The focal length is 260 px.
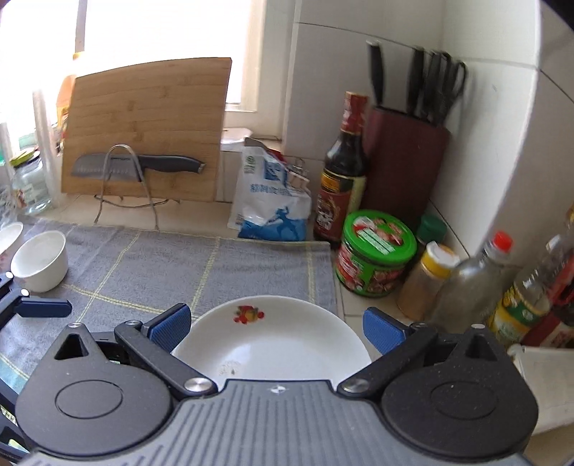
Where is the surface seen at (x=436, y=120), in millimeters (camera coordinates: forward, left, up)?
(296, -222, 173)

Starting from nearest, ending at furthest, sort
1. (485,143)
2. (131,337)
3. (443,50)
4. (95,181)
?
(131,337), (485,143), (443,50), (95,181)

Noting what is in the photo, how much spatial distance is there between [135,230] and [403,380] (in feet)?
1.54

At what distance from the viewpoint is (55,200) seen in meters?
0.47

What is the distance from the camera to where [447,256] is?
0.28 meters

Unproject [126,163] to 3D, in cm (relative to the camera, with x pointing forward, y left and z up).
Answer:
(39.2, 26.2, 14.0)

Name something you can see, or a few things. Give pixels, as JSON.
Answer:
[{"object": "wire rack", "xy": [106, 163]}, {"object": "white bowl", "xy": [40, 260]}]

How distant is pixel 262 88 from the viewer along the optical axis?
0.48 meters

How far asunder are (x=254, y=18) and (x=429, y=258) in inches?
22.90

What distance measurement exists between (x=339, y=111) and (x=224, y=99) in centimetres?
19.4

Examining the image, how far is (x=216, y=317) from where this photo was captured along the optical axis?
0.25m

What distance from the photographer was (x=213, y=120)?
1.261 ft

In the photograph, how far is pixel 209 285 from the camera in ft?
1.13

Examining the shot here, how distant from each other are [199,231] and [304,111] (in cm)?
27.4

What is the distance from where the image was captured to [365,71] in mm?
358

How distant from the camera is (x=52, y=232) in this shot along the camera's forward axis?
314mm

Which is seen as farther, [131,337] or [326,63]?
[326,63]
